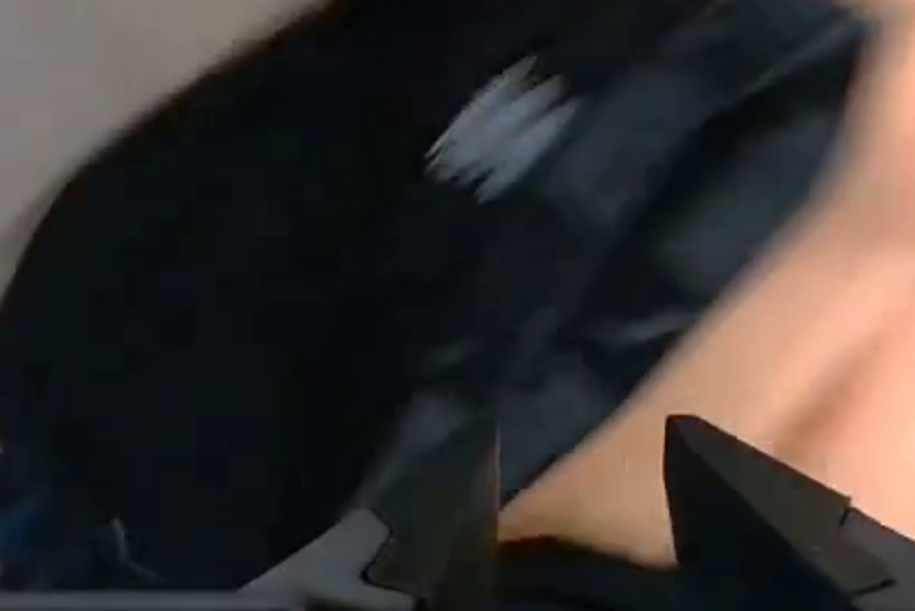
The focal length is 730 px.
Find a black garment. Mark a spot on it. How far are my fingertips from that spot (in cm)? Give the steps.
Where the fingertips would meet: pixel (593, 451), depth ≈ 11.0 cm
Black garment: pixel (278, 305), depth ≈ 22.4 cm
Forward = object depth − fingertip depth = 22.4 − 11.0 = 11.4 cm
Right of the fingertips ≈ -8.6 cm
Down from the fingertips ≈ -2.5 cm
Straight-line distance = √(forward² + right² + down²) = √(11.4² + (-8.6)² + (-2.5)²) = 14.5 cm
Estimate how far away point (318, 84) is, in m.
0.237
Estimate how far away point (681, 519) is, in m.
0.096
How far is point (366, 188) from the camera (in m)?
0.230
